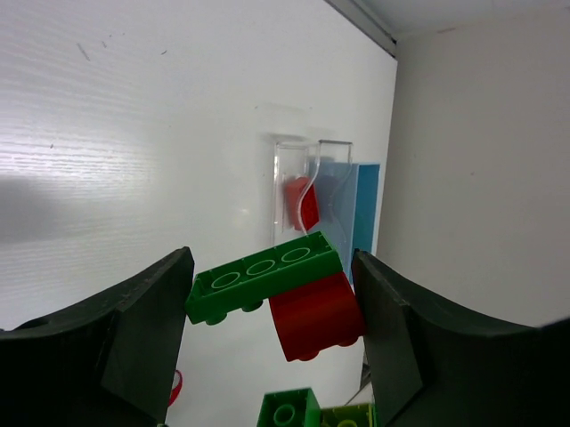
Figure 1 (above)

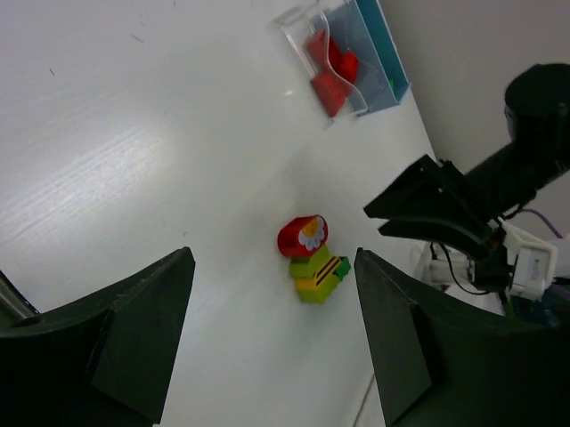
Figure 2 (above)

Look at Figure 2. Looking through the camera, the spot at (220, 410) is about thirteen inches away.
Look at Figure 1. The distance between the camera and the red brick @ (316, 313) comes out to five inches.
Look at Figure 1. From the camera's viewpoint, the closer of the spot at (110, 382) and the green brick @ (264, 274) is the spot at (110, 382).
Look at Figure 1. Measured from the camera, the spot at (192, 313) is five inches away.
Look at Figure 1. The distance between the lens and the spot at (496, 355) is two inches.
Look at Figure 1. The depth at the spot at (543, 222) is twenty-four inches.
